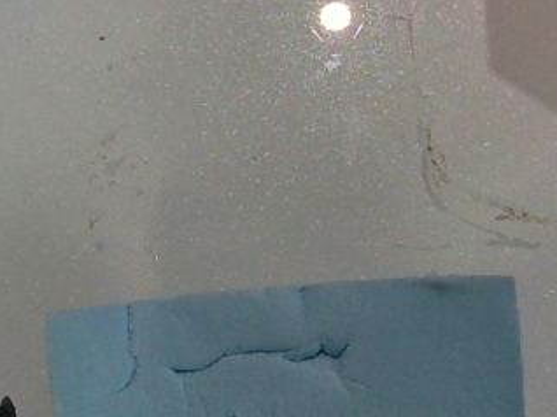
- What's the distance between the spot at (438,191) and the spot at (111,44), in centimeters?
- 8.2 cm
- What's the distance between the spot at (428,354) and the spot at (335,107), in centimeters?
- 8.5 cm
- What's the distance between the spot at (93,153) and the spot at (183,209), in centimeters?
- 2.5 cm
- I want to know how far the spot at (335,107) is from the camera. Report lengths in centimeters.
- 15.7 cm
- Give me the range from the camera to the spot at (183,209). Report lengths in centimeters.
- 15.5 cm
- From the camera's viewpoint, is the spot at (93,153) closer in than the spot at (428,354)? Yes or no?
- No
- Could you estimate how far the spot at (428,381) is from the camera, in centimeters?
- 8.1 cm
